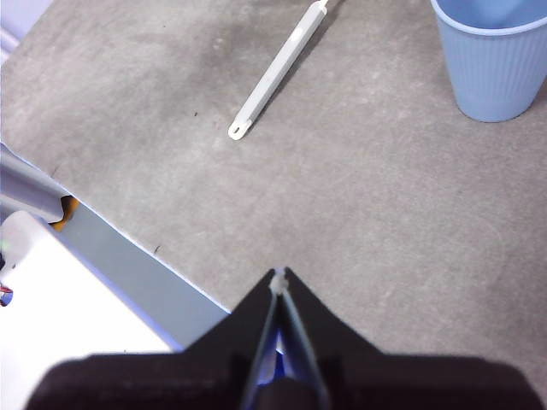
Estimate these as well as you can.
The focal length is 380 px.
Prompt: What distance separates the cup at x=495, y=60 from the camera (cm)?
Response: Approx. 22.5 cm.

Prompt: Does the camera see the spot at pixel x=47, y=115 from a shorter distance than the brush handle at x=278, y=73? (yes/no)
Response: No.

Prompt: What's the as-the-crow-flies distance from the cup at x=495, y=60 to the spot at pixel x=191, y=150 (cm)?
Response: Approx. 29.2 cm.

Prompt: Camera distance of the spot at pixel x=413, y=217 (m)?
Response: Approx. 0.293 m.

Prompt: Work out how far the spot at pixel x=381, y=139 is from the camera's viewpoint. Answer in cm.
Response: Approx. 32.9 cm.

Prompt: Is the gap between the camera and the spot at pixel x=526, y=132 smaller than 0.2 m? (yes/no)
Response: No.

